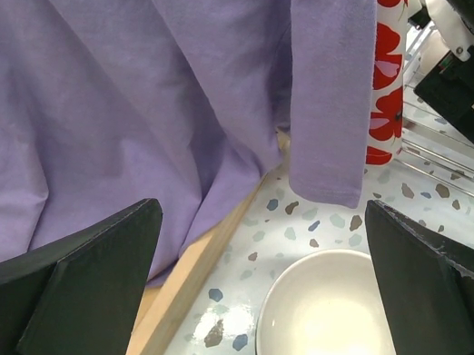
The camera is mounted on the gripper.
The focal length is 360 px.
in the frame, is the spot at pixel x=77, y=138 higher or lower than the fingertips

higher

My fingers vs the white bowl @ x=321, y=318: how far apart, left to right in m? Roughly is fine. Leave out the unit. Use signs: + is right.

0.04

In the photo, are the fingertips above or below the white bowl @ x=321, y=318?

above

